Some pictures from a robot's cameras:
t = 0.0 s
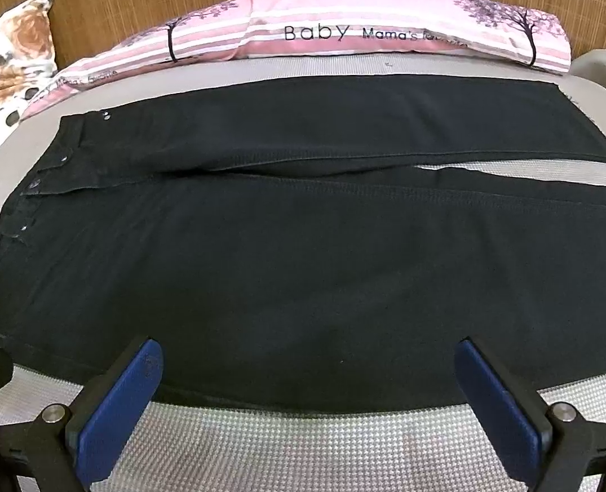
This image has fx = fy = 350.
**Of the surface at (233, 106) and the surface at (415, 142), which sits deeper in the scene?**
surface at (233, 106)

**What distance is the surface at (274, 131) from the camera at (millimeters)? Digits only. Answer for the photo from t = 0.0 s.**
344

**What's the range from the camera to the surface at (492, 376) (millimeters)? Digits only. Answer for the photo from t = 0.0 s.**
82

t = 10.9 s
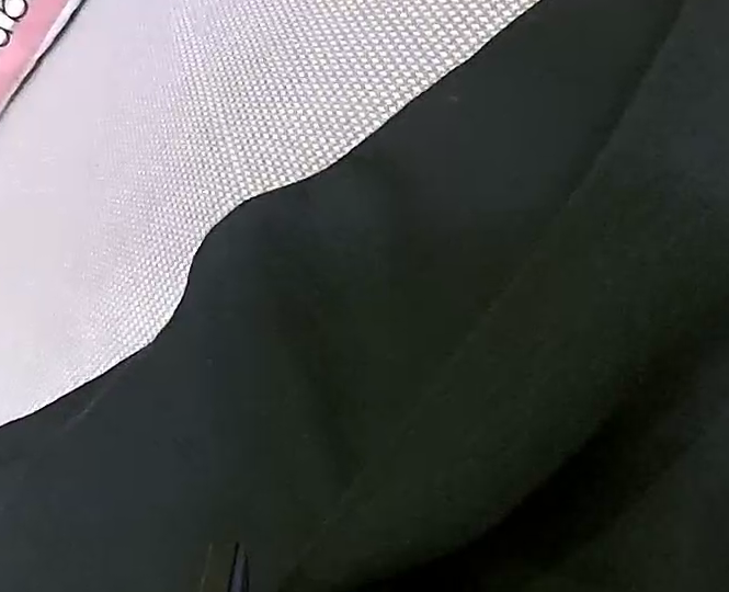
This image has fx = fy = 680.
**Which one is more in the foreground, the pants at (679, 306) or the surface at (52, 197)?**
pants at (679, 306)

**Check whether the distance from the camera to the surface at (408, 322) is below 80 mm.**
No.

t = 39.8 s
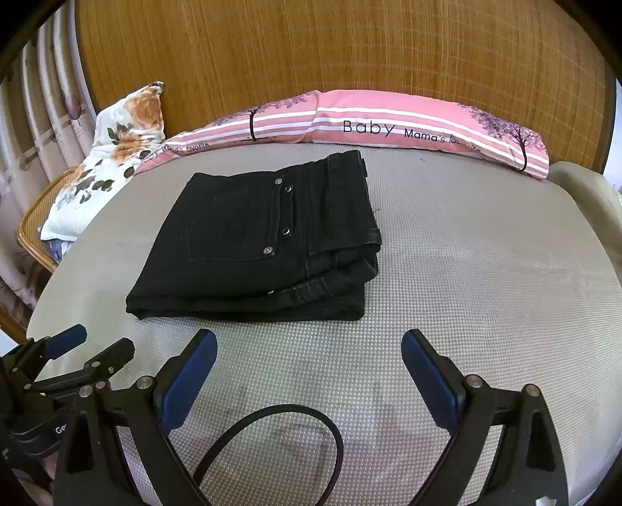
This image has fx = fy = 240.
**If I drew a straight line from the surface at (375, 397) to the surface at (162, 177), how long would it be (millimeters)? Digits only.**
587

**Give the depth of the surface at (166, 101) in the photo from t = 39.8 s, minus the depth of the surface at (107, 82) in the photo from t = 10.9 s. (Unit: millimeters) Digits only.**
232

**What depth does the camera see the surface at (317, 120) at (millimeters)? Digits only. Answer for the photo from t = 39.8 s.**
392

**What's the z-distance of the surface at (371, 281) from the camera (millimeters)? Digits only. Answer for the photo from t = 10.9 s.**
166

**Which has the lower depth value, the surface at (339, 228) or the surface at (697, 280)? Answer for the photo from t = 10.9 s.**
surface at (697, 280)

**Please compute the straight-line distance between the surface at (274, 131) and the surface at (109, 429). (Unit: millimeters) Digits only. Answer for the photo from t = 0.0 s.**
321

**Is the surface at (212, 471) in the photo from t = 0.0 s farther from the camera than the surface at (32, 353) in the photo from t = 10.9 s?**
No.

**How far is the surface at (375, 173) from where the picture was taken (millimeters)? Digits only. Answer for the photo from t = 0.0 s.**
290

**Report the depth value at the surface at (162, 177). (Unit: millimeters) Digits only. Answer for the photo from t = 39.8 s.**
462

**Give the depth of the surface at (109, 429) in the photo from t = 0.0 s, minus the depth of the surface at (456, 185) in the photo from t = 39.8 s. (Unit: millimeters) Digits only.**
-245

